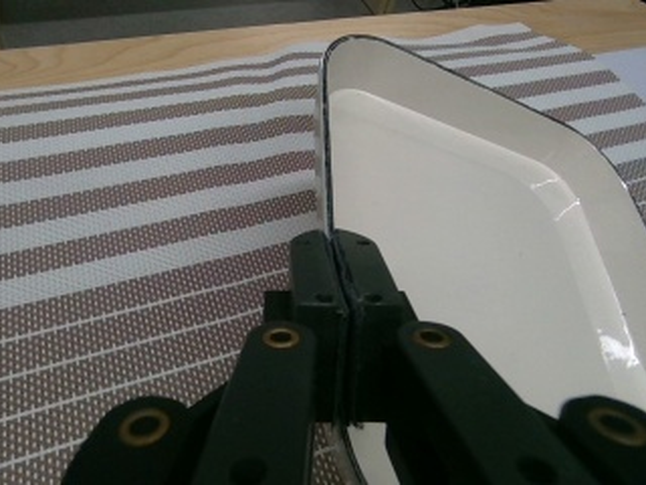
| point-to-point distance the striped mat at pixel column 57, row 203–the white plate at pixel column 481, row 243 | 17 cm. |
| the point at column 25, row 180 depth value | 17 cm. |
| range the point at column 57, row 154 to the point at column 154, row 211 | 5 cm. |
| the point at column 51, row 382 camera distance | 13 cm. |
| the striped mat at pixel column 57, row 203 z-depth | 17 cm. |
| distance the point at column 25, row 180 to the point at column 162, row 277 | 7 cm. |
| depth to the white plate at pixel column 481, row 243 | 18 cm. |
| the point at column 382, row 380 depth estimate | 8 cm. |
